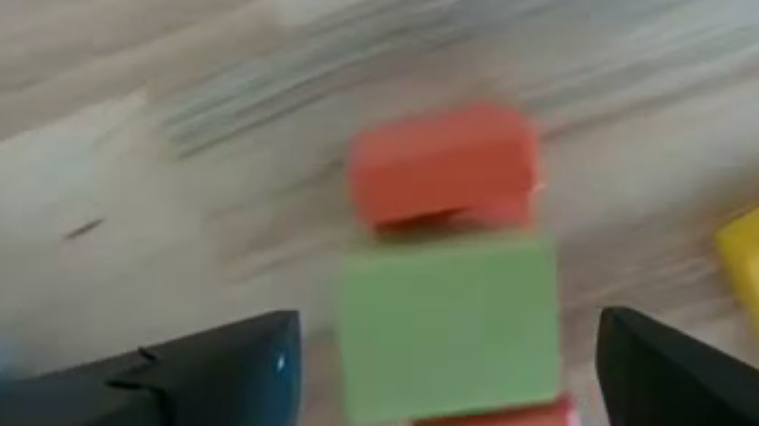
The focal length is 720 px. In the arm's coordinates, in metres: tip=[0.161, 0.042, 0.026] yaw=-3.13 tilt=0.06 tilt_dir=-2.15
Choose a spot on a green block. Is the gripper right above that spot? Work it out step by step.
Green block: at (449, 329)
Where the gripper would land: (444, 319)
Error right in the image ≈ 0.001 m
Error up in the image ≈ -0.002 m
Image right, in the arm's axes = (cos(yaw), sin(yaw)) = (cos(-3.13), sin(-3.13)) = (-1.000, -0.012)
Image up, in the arm's axes = (-sin(yaw), cos(yaw)) = (0.012, -1.000)
Move = error right × image right + error up × image up = 0.001 × (-1.000, -0.012) + (-0.002) × (0.012, -1.000) = (-0.001, 0.002) m
Goal = tip + move = (0.161, 0.042) + (-0.001, 0.002) = (0.160, 0.044) m
Distance to move = √((-0.001)² + 0.002²) = 0.002 m
Lined up (within 0.02 m)? 0.002 < 0.02, so yes
